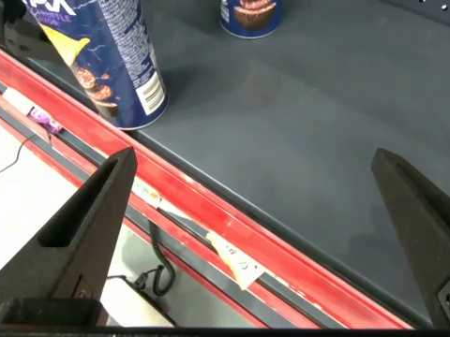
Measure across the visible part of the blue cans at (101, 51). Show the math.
Real size ≈ 6.0 cm
Endpoints: (72, 72), (144, 21)
Size in the image = sqrt((144 - 72)^2 + (72 - 21)^2) = 88 px
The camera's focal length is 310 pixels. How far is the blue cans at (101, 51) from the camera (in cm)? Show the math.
Depth = focal length * real size / size in the image = 310 * 6.0 / 88 = 21.1 cm
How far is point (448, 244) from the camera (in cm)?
7.7
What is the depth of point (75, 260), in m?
0.073
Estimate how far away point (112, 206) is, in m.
0.096
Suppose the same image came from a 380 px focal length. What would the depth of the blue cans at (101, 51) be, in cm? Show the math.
Depth = focal length * real size / size in the image = 380 * 6.0 / 88 = 25.9 cm
